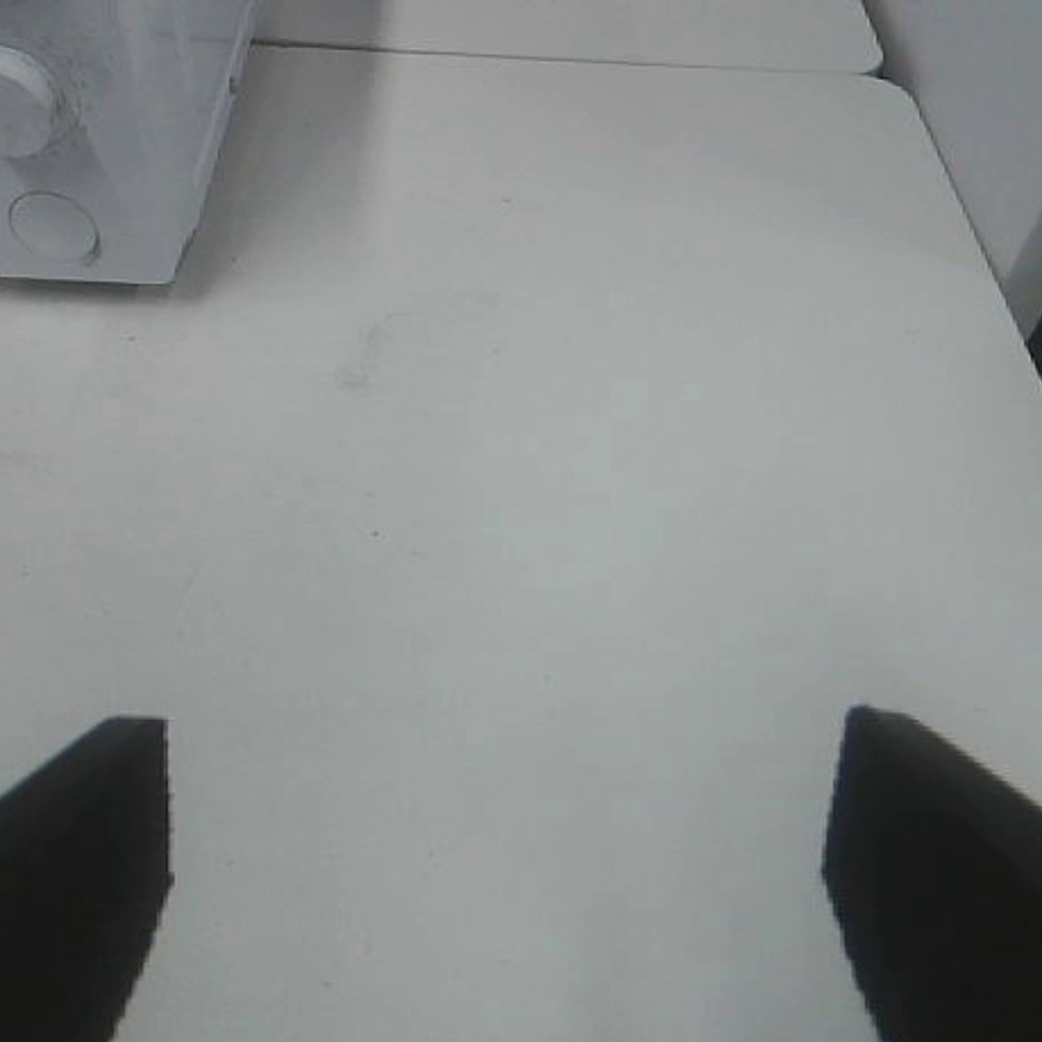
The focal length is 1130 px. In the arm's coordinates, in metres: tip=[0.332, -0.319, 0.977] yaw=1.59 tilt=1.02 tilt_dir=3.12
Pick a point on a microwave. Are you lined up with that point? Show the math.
Microwave: at (51, 130)
Spot straight below the gripper: below the picture
Offset right in the picture ≈ -0.156 m
Offset up in the picture ≈ 0.330 m
Picture right, in the arm's axes = (cos(yaw), sin(yaw)) = (cos(1.59), sin(1.59)) = (-0.019, 1.000)
Picture up, in the arm's axes = (-sin(yaw), cos(yaw)) = (-1.000, -0.019)
Move = offset right · picture right + offset up · picture up = -0.156 · (-0.019, 1.000) + 0.330 · (-1.000, -0.019) = (-0.327, -0.162) m
Goal = tip + move = (0.332, -0.319) + (-0.327, -0.162) = (0.005, -0.481) m
Distance to move = √((-0.327)² + (-0.162)²) = 0.365 m
Lined up (within 0.02 m)? 0.365 ≥ 0.02, so no
